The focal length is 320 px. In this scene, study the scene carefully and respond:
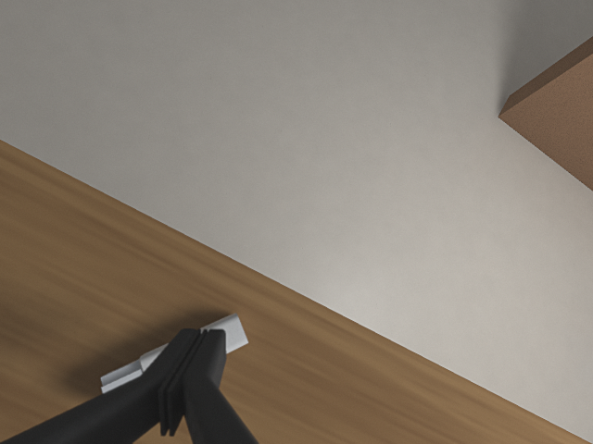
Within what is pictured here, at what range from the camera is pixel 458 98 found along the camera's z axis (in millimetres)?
1155

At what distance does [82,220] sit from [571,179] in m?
1.522

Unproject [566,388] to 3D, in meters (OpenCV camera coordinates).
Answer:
(0.823, 0.509, 0.980)

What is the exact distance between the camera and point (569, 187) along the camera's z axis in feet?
3.842

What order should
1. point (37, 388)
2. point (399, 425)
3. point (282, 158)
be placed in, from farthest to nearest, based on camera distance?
1. point (282, 158)
2. point (399, 425)
3. point (37, 388)

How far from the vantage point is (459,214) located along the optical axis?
3.420 ft

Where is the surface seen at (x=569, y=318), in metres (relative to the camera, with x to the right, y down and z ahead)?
(0.882, 0.313, 1.041)

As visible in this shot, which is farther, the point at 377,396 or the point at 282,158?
the point at 282,158

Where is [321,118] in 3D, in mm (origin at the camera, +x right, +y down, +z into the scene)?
(80, -326, 1014)

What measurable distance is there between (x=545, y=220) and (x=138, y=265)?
134.2 cm

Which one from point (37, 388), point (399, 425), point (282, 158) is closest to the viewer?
point (37, 388)

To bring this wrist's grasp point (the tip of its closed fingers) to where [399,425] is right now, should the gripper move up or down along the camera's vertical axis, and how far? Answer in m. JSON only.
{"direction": "down", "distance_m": 0.054}

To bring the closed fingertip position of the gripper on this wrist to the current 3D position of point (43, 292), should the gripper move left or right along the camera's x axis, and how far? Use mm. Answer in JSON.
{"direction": "left", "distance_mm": 73}

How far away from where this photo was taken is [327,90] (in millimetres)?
1043

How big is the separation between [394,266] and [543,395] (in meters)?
0.590

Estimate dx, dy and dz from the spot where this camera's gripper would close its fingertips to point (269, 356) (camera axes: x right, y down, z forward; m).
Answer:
(0.020, 0.018, 0.034)

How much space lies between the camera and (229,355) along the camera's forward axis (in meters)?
0.145

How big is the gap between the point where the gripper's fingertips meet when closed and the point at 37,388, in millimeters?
74

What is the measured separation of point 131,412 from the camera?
0.256ft

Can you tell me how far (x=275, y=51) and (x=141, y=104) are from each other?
44.8cm

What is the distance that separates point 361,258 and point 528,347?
1.943ft

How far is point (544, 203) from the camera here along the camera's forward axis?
1.128 m

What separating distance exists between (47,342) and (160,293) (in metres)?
0.046

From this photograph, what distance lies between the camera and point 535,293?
40.74 inches

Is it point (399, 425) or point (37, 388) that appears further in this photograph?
point (399, 425)

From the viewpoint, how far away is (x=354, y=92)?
1.064m
